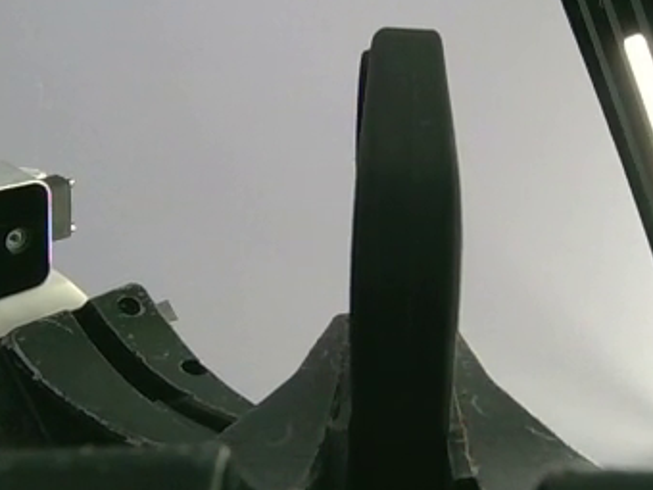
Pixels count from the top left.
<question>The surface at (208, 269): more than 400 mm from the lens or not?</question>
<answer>yep</answer>
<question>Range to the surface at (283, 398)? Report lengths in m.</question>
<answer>Around 0.099 m.</answer>
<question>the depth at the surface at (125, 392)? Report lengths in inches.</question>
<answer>Maybe 9.3 in.</answer>
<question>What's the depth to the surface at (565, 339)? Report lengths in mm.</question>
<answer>Roughly 942 mm from the viewpoint.</answer>
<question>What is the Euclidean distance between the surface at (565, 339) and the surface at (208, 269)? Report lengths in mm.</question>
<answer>It's about 457 mm.</answer>
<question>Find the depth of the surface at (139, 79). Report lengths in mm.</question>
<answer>Estimated at 826 mm.</answer>
